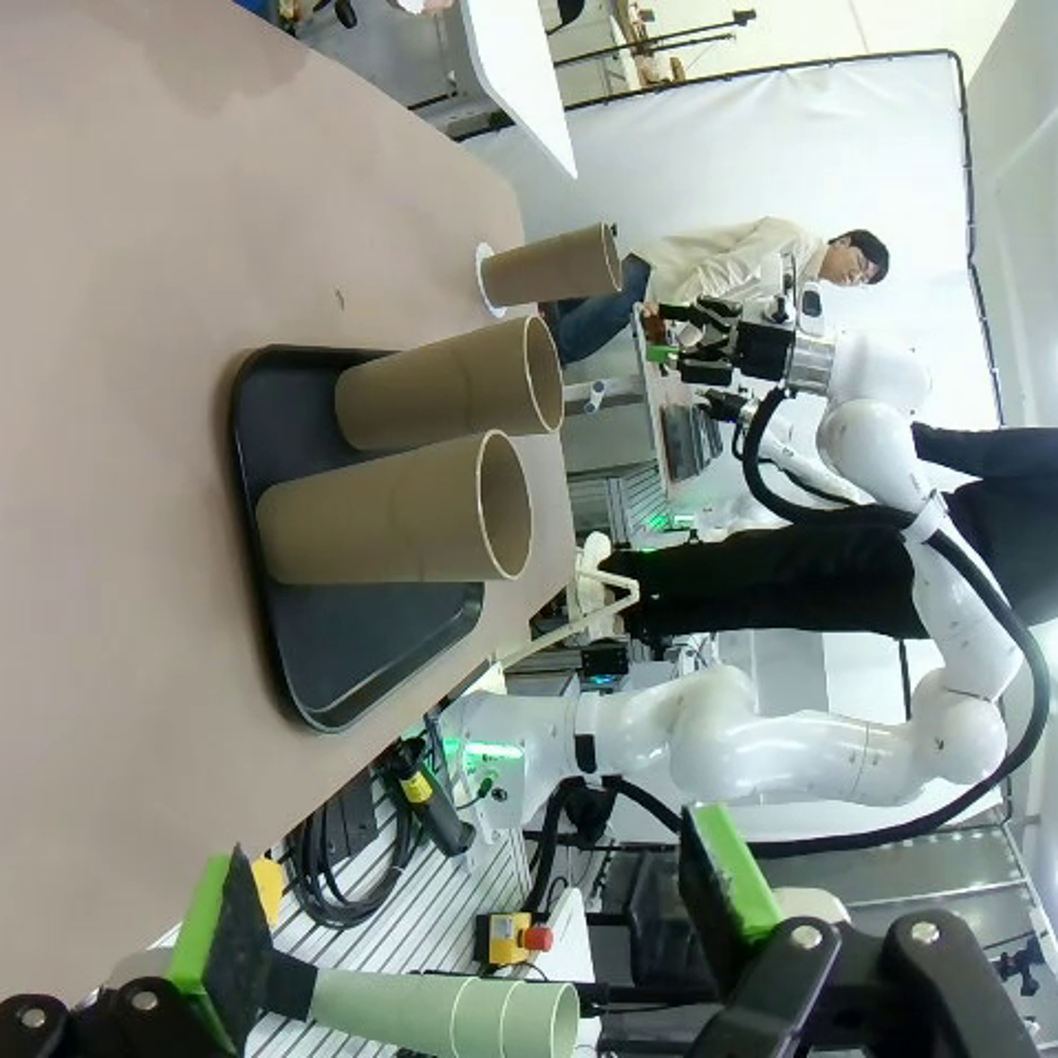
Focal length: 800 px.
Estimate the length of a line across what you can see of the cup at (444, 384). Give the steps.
True span ≈ 16.3 cm
Opposite edges: (336, 397), (560, 372)
Span in pixels = √((560 - 336)² + (397 - 372)²) = 225 px
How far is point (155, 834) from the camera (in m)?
0.37
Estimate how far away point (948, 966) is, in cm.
8.5
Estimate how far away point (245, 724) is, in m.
0.45
